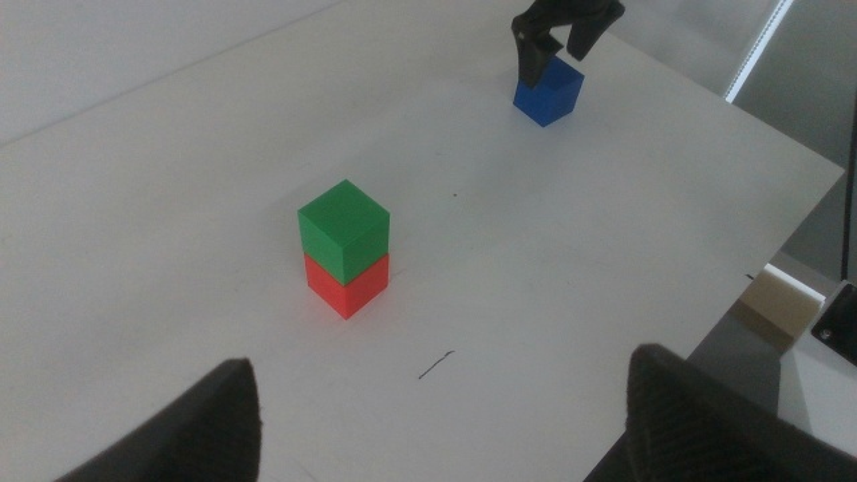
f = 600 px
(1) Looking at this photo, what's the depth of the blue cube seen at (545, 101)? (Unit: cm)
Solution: Maybe 66.7 centimeters.
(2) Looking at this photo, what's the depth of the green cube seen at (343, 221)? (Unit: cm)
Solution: Maybe 45.6 centimeters.
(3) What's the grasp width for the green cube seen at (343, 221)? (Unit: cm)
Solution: 7.0 centimeters, roughly.
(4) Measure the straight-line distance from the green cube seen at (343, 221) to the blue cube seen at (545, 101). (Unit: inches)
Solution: About 12.5 inches.
